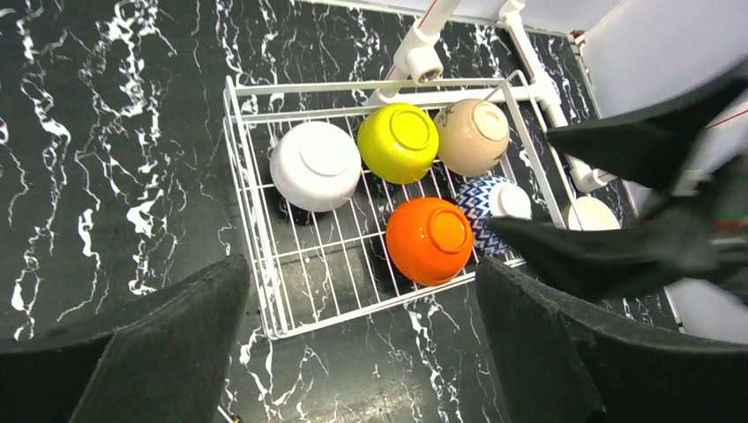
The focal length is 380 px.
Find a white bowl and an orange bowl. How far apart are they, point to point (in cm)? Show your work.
White bowl: at (315, 159), depth ≈ 42.0 cm
Orange bowl: at (430, 233), depth ≈ 44.4 cm
Offset across the image ≈ 15.4 cm
Depth offset = 44.4 − 42.0 = 2.4 cm
Total distance = √(offset across the image² + depth offset²) = √(15.4² + 2.4²) = 15.6 cm
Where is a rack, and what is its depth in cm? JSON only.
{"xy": [328, 279], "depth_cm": 48.6}
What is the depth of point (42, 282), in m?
0.380
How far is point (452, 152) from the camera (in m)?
0.531
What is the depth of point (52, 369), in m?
0.056
